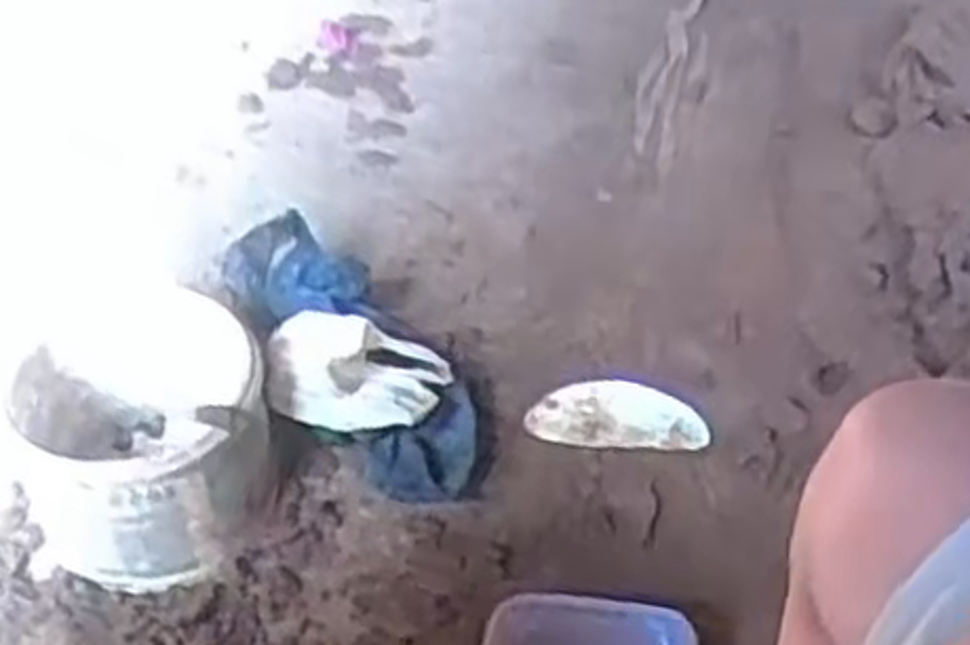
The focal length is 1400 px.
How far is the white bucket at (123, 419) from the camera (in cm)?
100.7
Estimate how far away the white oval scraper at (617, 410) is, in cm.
109.0
